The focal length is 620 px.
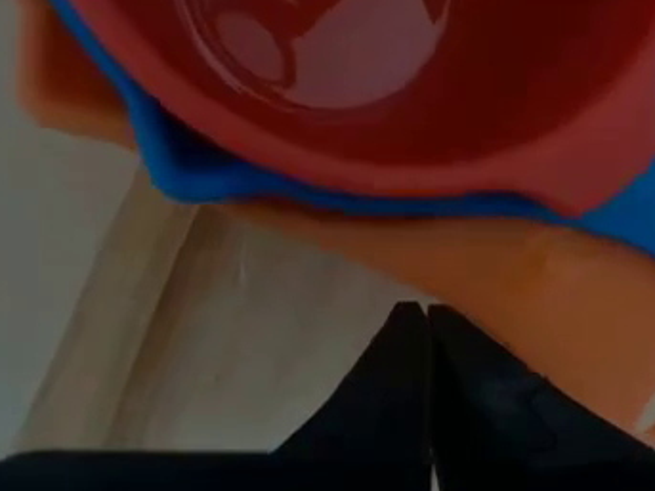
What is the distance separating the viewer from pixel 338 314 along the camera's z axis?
0.13 meters

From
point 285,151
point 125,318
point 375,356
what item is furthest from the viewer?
point 125,318

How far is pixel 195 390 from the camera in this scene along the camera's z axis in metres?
0.13

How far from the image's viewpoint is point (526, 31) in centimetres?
8.5

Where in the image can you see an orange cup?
(566,293)

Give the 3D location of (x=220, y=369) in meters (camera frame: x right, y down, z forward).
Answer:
(-0.021, 0.025, 0.127)

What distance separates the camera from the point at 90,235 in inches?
4.67

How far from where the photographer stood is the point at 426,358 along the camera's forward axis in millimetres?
82

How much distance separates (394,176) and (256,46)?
0.04 m

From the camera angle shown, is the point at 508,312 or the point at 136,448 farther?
the point at 136,448

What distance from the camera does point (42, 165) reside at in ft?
0.38

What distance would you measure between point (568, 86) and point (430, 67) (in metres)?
0.03

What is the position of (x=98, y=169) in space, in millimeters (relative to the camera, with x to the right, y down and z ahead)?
(-42, -14, 118)

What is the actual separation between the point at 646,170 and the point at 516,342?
2.9cm

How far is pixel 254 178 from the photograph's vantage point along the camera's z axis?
0.216ft

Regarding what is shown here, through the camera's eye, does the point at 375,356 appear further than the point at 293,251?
No

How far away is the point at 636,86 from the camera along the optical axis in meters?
0.06

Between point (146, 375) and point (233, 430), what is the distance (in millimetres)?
21
